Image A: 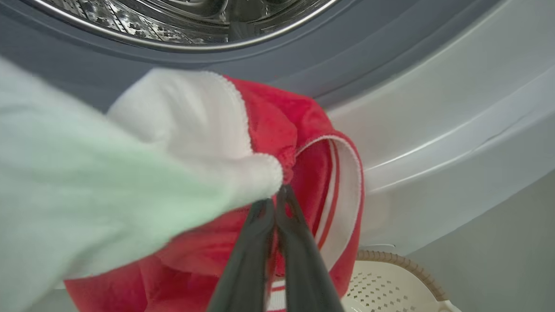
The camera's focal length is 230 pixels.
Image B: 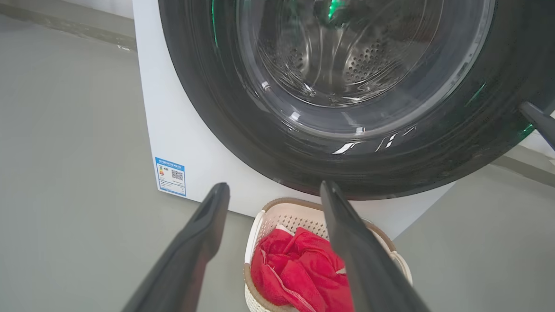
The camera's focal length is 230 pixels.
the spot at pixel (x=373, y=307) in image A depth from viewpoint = 32.6 centimeters
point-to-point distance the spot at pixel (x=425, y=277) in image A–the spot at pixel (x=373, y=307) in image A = 10.7 centimeters
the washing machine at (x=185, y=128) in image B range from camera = 43.7 centimeters
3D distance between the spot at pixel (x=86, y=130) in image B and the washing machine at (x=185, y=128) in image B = 41.6 centimeters
